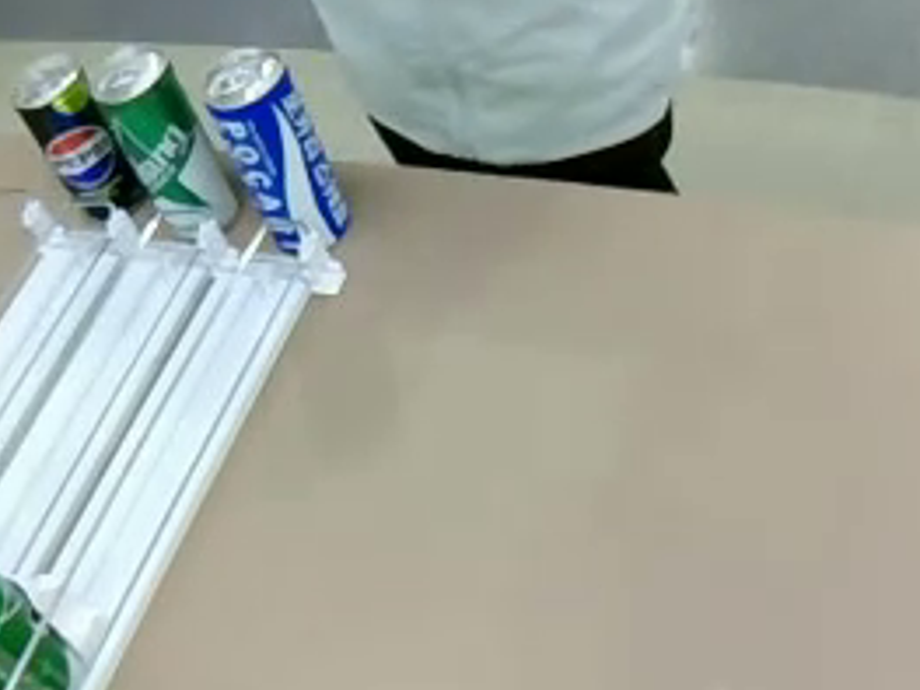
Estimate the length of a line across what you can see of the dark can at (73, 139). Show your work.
True span ≈ 11.0 cm
Endpoints: (35, 61), (108, 209)
Span in the image = √((108 - 35)² + (209 - 61)²) = 165 px
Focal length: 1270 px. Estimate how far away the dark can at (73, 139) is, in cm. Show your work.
Depth = focal length × true span / span in the image = 1270 × 11.0 / 165 = 84.7 cm
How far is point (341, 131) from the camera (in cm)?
224.8
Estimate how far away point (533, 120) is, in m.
0.99
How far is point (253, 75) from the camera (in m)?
0.71
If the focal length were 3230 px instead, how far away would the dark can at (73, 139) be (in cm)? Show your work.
Depth = focal length × true span / span in the image = 3230 × 11.0 / 165 = 215.3 cm
